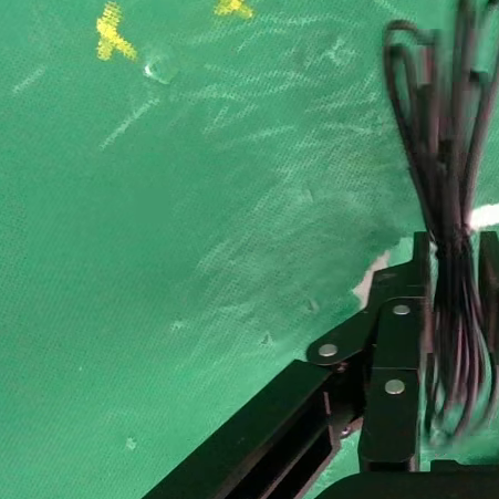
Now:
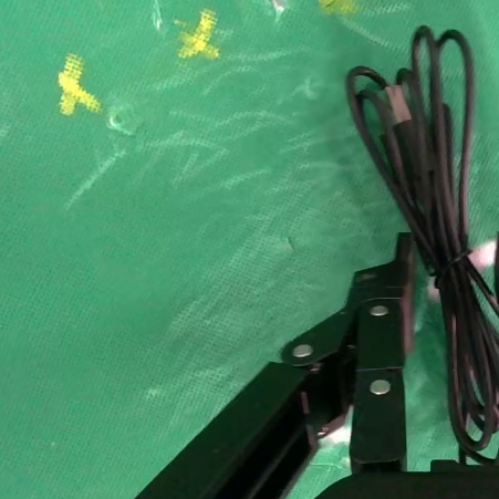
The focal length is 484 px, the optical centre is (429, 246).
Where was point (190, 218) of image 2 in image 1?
[219, 166]
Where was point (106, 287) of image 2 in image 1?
[137, 226]
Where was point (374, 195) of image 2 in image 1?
[389, 156]
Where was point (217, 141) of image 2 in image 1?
[247, 96]
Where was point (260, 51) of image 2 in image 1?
[292, 15]
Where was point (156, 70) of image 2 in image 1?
[192, 24]
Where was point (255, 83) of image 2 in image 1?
[285, 45]
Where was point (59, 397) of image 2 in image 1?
[88, 326]
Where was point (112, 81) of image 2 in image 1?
[149, 31]
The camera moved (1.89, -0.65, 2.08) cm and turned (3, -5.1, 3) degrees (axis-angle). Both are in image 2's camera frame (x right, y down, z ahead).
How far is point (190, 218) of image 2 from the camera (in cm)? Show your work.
Match in image 1: (219, 166)
Lens distortion: small
With the camera's turn undone = (219, 166) rotated by (-3, 5.1, -3) degrees = (267, 204)
Parallax in x = 267 - 190 = 77 px
Pixels from centre = 267 - 429 = -162 px
Depth = (focal length × move right - pixels from centre × move ahead) / parallax = (484 × 1.89 - (-162) × 2.08) / 77 = (914.76 - (-336.96)) / 77 = 1251.72 / 77 = 16.3 cm
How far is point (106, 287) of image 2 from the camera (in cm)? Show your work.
Match in image 1: (137, 226)
Lens distortion: small
With the camera's turn undone = (137, 226) rotated by (-3, 5.1, -3) degrees = (193, 265)
Parallax in x = 193 - 106 = 87 px
Pixels from centre = 193 - 429 = -236 px
Depth = (focal length × move right - pixels from centre × move ahead) / parallax = (484 × 1.89 - (-236) × 2.08) / 87 = (914.76 - (-490.88)) / 87 = 1405.64 / 87 = 16.2 cm
